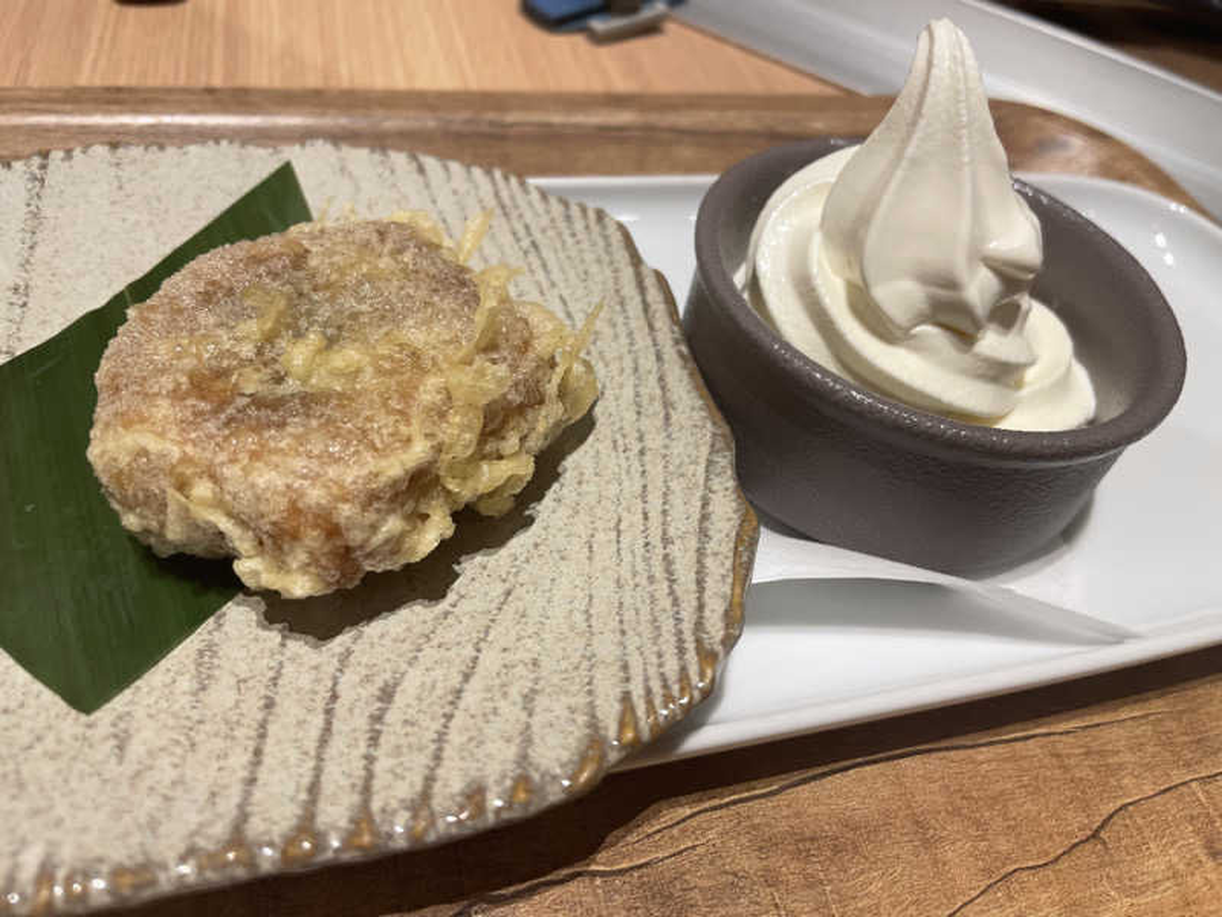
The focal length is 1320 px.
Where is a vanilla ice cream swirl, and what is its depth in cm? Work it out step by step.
Location: (923, 262)
Edge pixels: (868, 139), (993, 424)
Size in the image = sqrt((993 - 868)^2 + (424 - 139)^2) = 311 px
True size: about 5.8 cm
Depth = focal length * true size / size in the image = 1320 * 5.8 / 311 = 24.6 cm
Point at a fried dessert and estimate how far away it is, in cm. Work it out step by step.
Location: (327, 402)
Edge pixels: (89, 453), (584, 343)
Size in the image = sqrt((584 - 89)^2 + (453 - 343)^2) = 507 px
True size: about 8.3 cm
Depth = focal length * true size / size in the image = 1320 * 8.3 / 507 = 21.6 cm
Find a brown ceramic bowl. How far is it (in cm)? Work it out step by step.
Location: (914, 450)
Edge pixels: (703, 372), (1157, 422)
Size in the image = sqrt((1157 - 703)^2 + (422 - 372)^2) = 457 px
True size: about 8.6 cm
Depth = focal length * true size / size in the image = 1320 * 8.6 / 457 = 24.8 cm
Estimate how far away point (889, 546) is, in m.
0.250
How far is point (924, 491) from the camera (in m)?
0.239
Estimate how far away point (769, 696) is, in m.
0.226
